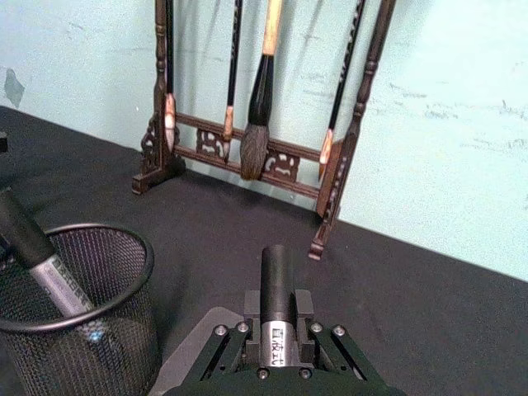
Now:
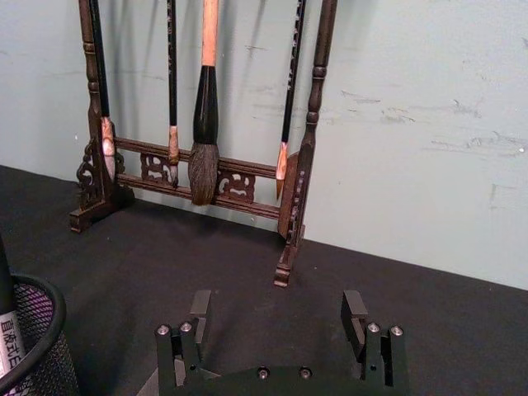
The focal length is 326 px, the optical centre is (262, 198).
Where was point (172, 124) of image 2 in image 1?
[229, 104]
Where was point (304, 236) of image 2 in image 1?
[339, 216]
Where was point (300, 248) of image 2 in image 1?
[334, 227]
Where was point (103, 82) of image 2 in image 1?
[170, 62]
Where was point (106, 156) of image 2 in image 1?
[167, 129]
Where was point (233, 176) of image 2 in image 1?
[280, 156]
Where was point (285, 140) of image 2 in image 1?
[332, 127]
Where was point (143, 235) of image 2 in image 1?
[193, 202]
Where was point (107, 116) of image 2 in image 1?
[171, 93]
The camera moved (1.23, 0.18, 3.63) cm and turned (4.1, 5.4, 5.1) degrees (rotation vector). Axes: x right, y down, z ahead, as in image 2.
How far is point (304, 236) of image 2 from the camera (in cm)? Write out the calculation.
Same point in image 1: (339, 216)
Lens distortion: small
Corrected for the turn = (339, 216) rotated by (-4.1, -5.4, -5.1) degrees = (310, 233)
Disparity in x = 310 − 304 = 6 px, too small to triangulate
Depth by eye ≈ 41.4 cm
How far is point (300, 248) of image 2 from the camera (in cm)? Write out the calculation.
Same point in image 1: (334, 227)
Lens distortion: small
Corrected for the turn = (334, 227) rotated by (-4.1, -5.4, -5.1) degrees = (306, 245)
Disparity in x = 306 − 300 = 6 px, too small to triangulate
Depth by eye ≈ 39.4 cm
